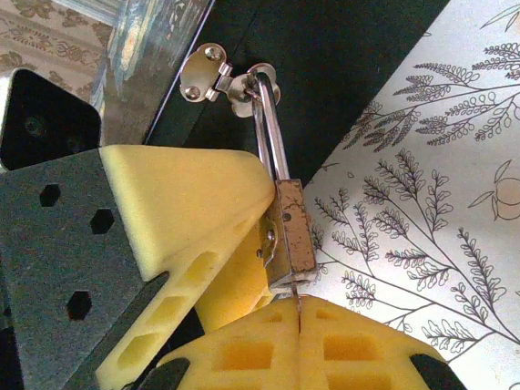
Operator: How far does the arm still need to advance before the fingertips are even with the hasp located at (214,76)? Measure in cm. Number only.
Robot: 5.6
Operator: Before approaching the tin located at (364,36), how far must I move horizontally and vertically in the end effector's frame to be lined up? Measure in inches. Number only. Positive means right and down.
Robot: 1.1, -2.5
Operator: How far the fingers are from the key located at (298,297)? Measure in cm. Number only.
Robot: 0.8
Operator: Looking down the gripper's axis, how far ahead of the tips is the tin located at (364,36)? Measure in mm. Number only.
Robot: 81
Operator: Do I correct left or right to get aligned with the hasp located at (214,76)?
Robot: left
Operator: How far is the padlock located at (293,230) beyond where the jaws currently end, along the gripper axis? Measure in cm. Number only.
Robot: 0.6
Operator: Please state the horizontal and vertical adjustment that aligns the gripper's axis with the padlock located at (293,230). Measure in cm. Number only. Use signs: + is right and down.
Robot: -0.1, -2.3
